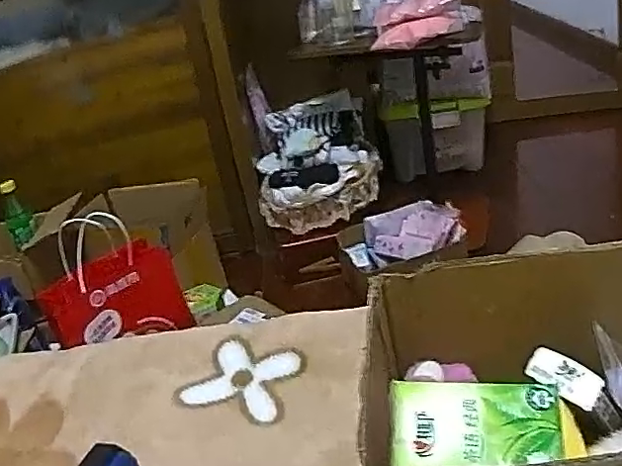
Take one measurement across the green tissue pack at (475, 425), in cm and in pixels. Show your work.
Real size ≈ 7.1 cm
Endpoints: (393, 426), (561, 424)
Size in the image = √((561 − 393)² + (426 − 424)²) = 168 px
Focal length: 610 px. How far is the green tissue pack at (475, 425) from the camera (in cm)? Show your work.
Depth = focal length × real size / size in the image = 610 × 7.1 / 168 = 25.8 cm
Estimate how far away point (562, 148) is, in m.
1.844
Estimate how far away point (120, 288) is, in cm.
91.6
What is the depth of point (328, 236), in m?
1.281
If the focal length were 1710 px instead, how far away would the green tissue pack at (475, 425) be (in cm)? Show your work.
Depth = focal length × real size / size in the image = 1710 × 7.1 / 168 = 72.3 cm
